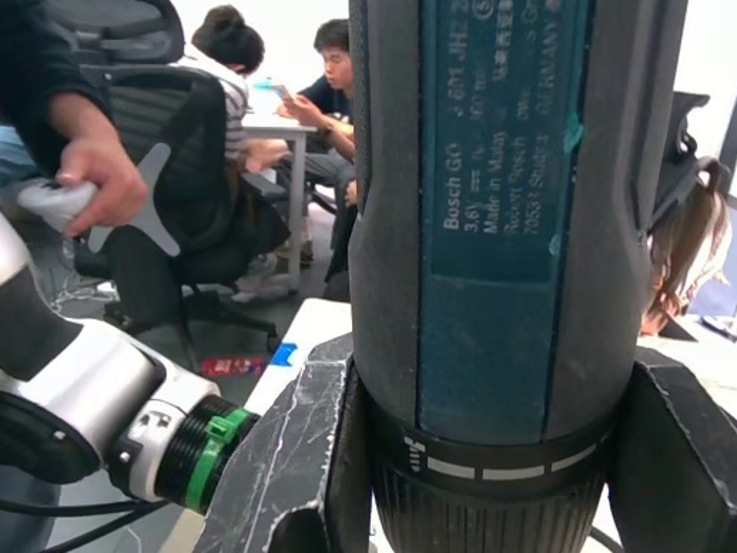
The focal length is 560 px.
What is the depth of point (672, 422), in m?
0.065
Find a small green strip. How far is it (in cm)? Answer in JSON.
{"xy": [221, 426], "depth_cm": 27.4}
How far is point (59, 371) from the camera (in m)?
0.259
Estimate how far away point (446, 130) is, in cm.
5.7
